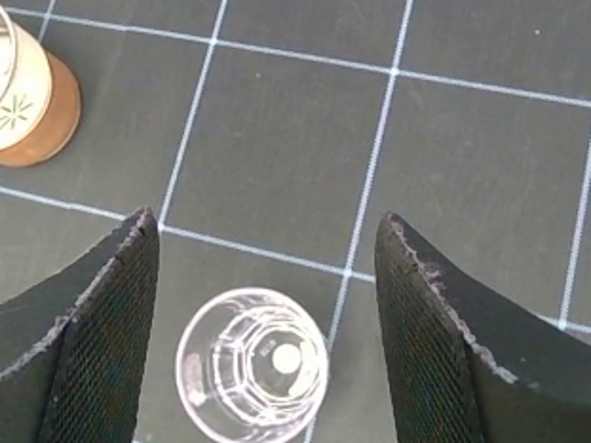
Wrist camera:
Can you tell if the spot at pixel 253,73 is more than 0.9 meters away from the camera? No
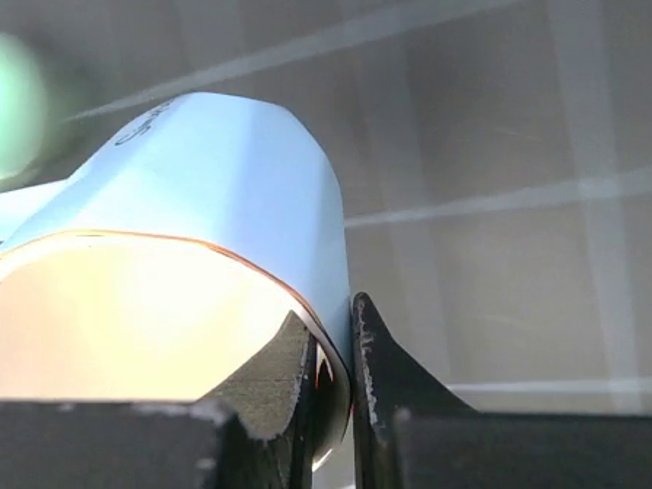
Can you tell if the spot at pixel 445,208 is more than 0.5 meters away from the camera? No
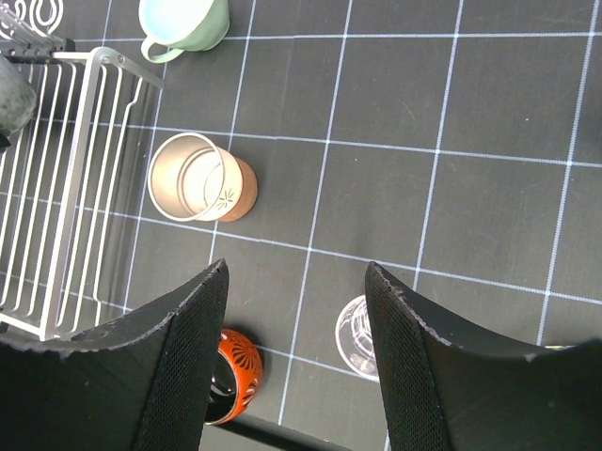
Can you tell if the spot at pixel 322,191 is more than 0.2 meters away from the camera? Yes
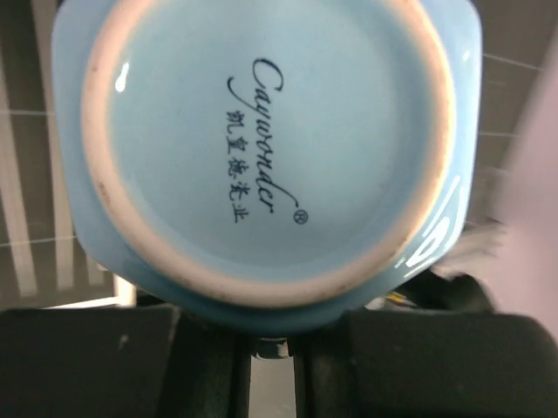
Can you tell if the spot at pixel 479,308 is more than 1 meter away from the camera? No
